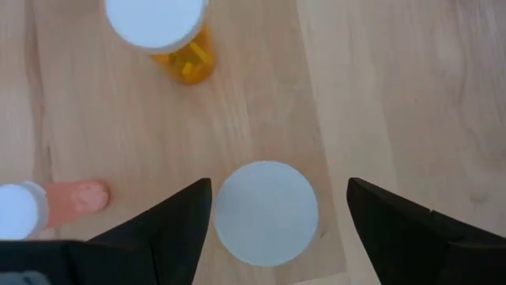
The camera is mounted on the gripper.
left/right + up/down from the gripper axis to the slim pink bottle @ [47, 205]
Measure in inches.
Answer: left by 4.2 in, down by 0.5 in
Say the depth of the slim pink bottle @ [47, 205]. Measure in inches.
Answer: 4.7 in
